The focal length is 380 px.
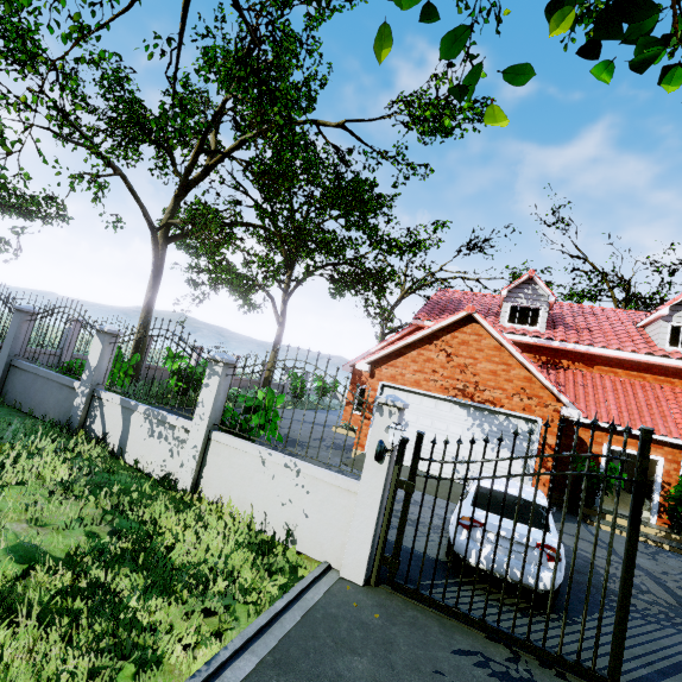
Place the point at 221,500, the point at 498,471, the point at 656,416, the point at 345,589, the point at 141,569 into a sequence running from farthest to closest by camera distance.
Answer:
1. the point at 656,416
2. the point at 498,471
3. the point at 221,500
4. the point at 345,589
5. the point at 141,569

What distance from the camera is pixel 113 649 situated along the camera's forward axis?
10.5 ft

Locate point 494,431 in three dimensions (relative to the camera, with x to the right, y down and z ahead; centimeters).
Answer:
(483, 284, 1221)

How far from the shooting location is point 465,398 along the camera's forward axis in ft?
41.3

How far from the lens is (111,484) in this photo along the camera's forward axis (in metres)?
5.92

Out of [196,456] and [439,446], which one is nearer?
[196,456]

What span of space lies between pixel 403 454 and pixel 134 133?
17418 mm

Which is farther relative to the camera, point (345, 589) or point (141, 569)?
point (345, 589)

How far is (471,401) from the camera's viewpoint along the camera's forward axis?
12508 millimetres

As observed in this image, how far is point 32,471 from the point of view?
5.54 metres

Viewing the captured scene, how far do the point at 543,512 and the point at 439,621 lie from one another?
4.33 m

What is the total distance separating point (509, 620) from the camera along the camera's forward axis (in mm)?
5414

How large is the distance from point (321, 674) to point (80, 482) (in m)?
4.20

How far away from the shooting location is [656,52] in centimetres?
127

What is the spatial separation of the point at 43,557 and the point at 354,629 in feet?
11.3

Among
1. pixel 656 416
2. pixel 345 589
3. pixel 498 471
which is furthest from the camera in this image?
pixel 656 416

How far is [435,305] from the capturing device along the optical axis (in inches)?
828

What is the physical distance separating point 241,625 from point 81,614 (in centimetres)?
157

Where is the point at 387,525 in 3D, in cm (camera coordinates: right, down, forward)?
(66, 262, 551)

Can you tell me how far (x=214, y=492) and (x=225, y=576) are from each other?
2.02m

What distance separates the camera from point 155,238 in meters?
15.3

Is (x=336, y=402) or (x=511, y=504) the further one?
(x=336, y=402)

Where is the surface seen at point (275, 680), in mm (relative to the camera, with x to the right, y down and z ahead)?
(-587, 2995, 3447)
